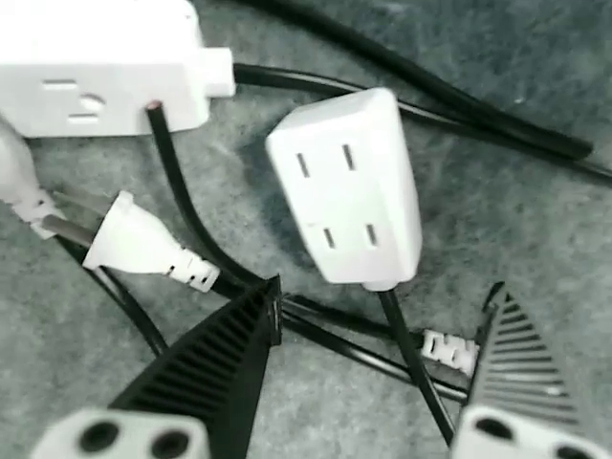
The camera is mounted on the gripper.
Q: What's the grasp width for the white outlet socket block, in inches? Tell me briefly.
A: Somewhere near 1.4 in.
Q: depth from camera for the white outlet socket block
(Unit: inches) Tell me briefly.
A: 4.3 in from the camera.
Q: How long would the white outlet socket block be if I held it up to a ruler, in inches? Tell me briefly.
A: Looks like 2.4 in.
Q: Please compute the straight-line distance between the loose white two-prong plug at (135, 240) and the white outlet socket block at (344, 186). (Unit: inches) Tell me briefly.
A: About 2.7 in, straight-line.
